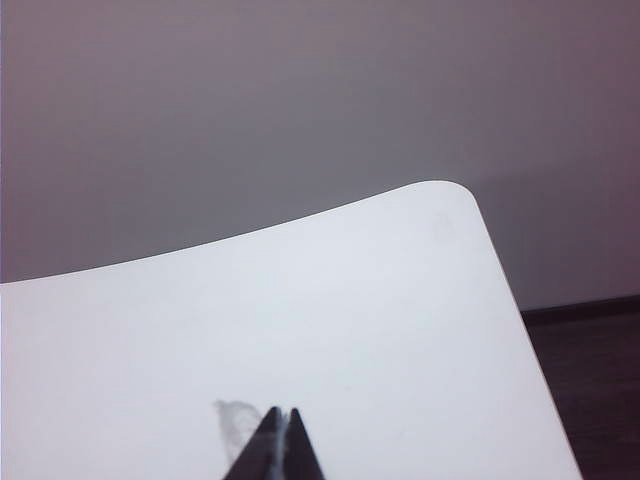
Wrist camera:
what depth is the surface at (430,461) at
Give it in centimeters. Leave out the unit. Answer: 26.6
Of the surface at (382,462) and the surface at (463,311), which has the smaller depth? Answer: surface at (382,462)
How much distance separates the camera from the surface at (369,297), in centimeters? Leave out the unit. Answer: 37.8
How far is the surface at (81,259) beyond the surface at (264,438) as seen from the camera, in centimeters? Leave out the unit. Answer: 92.6
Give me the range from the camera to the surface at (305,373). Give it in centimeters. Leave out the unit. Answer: 33.9
